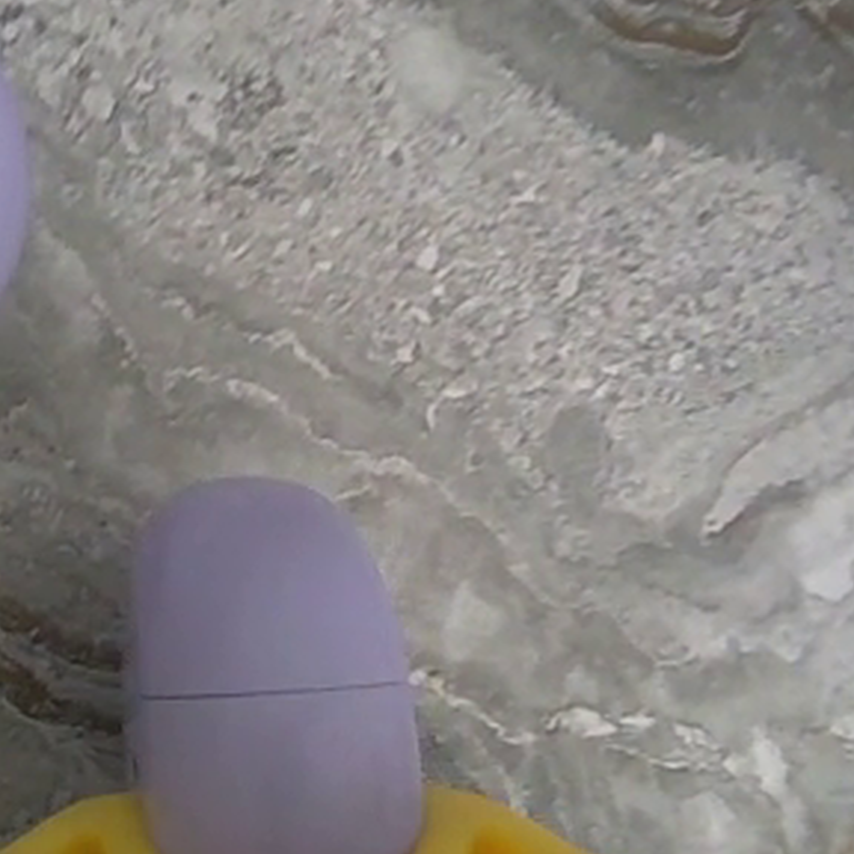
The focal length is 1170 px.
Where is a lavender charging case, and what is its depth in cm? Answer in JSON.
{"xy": [274, 722], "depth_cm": 7.7}
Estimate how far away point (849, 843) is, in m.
0.163
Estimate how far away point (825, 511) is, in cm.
17.3
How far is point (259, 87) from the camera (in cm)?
14.4
